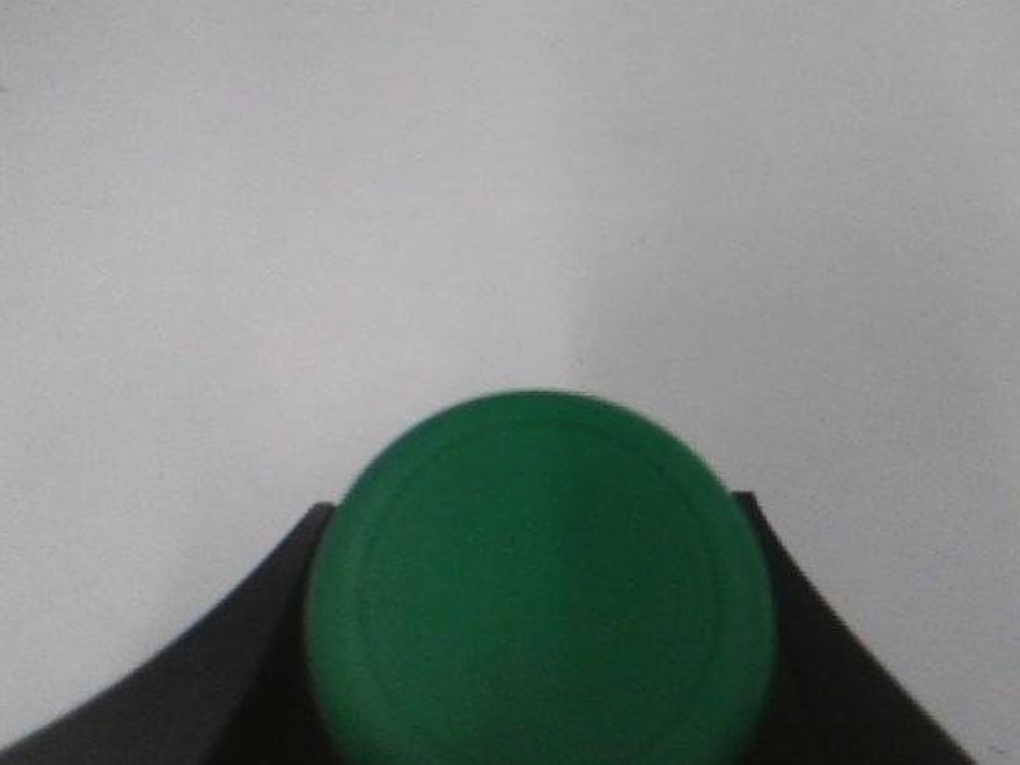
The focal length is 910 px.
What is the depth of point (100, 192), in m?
0.186
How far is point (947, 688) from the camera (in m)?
0.147
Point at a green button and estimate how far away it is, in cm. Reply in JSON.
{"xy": [539, 626], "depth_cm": 7.6}
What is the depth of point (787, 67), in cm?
20.8
